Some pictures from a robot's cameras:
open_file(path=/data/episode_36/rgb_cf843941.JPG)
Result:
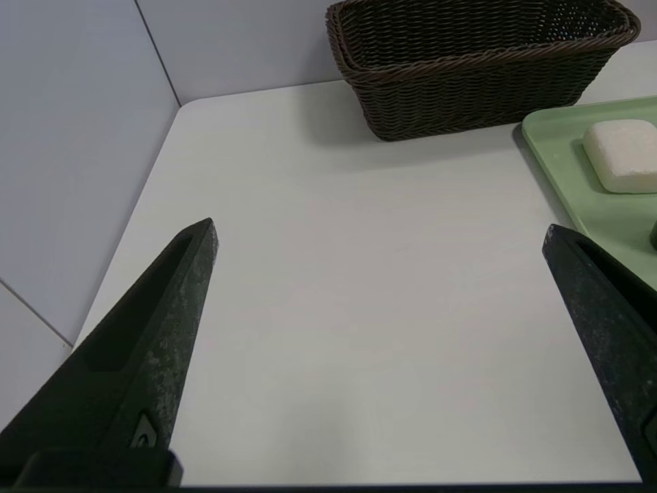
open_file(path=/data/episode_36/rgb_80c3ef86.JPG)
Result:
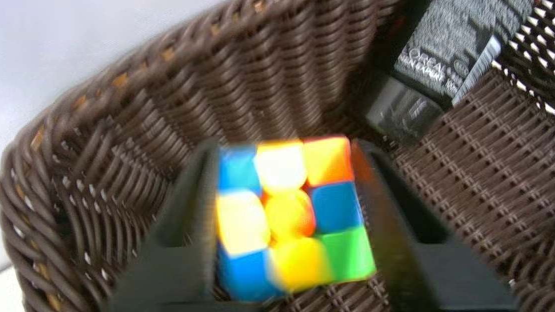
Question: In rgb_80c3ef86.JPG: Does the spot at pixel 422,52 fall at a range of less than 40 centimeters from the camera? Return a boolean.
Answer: True

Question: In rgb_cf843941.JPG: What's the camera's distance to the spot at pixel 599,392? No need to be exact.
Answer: Around 27 centimeters

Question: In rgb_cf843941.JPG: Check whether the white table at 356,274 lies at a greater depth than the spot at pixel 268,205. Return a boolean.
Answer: False

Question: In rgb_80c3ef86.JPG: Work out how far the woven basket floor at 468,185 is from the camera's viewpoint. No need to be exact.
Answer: Around 20 centimeters

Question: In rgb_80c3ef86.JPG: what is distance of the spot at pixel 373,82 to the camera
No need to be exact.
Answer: Around 17 centimeters

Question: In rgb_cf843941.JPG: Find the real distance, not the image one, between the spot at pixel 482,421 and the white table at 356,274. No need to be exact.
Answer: Around 15 centimeters

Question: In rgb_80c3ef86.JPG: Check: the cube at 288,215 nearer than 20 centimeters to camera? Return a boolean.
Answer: True

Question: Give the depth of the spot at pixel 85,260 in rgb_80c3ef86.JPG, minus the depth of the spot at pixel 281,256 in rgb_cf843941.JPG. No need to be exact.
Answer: -30 centimeters

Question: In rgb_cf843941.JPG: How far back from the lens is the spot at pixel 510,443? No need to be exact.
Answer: Around 26 centimeters

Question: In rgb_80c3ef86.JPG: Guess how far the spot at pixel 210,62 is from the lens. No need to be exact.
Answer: Around 13 centimeters

